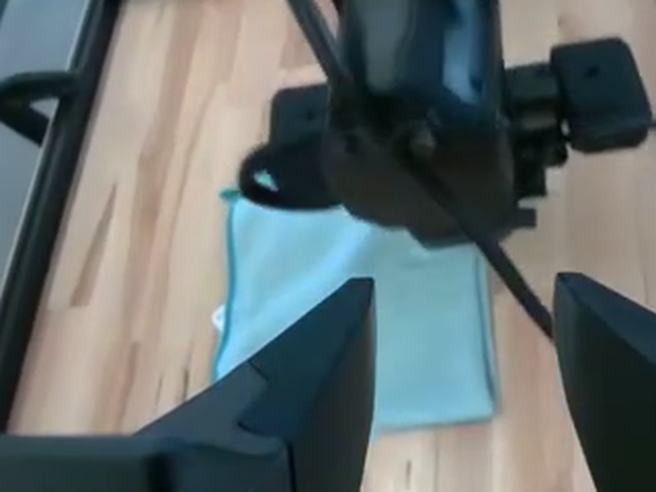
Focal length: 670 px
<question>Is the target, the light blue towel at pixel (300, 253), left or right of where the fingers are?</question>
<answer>left</answer>
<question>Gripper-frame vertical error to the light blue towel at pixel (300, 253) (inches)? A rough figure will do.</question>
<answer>6 inches down</answer>
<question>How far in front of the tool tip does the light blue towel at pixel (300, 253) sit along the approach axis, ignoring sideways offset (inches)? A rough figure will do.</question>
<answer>around 13 inches</answer>
